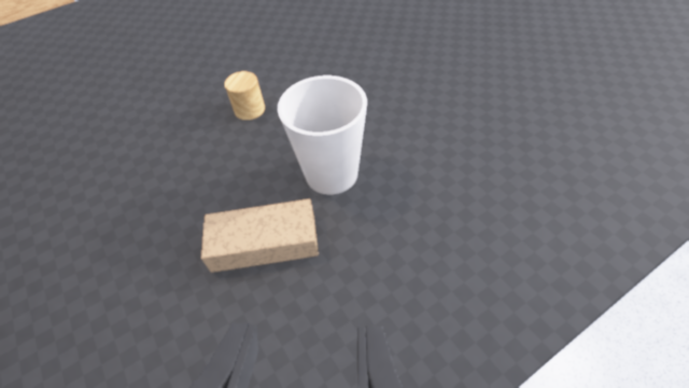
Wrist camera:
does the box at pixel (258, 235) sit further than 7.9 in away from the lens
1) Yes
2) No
1) Yes
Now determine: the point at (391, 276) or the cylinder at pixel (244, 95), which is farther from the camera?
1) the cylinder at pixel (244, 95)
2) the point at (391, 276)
1) the cylinder at pixel (244, 95)
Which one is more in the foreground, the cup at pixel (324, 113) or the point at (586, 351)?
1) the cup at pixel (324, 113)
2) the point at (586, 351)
1) the cup at pixel (324, 113)
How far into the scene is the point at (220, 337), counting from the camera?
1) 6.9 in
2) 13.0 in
2) 13.0 in
